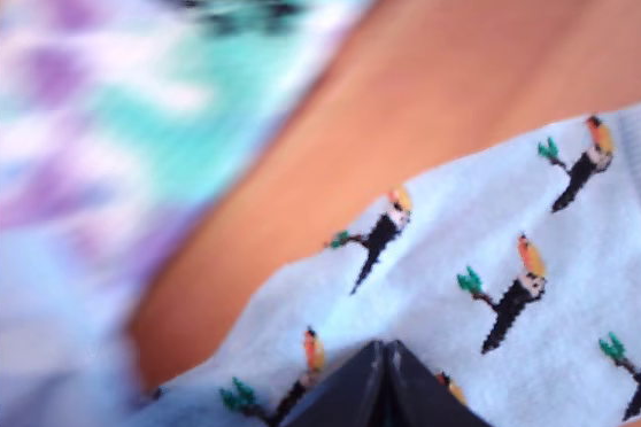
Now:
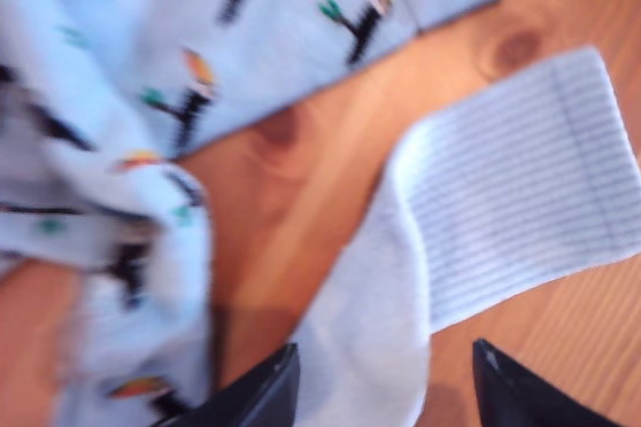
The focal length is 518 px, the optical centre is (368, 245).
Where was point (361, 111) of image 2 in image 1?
out of view
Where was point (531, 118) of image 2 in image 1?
out of view
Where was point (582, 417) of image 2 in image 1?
on the gripper
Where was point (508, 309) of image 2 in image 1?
out of view
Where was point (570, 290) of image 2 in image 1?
out of view
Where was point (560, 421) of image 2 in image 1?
on the gripper
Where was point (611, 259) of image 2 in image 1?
out of view
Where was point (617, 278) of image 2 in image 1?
out of view
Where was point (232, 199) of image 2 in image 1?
out of view
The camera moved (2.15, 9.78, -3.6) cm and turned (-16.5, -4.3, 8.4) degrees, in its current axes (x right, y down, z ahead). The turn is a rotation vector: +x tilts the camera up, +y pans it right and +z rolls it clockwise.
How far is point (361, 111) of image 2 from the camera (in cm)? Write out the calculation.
Match in image 1: out of view, so can't triangulate
Estimated depth ≈ 17.1 cm
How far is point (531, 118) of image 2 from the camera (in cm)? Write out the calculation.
Match in image 1: out of view, so can't triangulate
Estimated depth ≈ 16.4 cm
